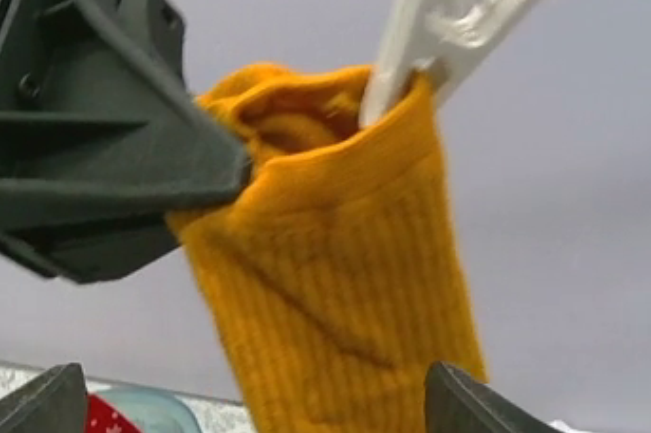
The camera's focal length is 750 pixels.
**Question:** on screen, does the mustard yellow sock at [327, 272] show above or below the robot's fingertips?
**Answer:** above

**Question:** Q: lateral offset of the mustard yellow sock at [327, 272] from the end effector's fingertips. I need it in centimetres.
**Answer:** 1.6 cm to the right

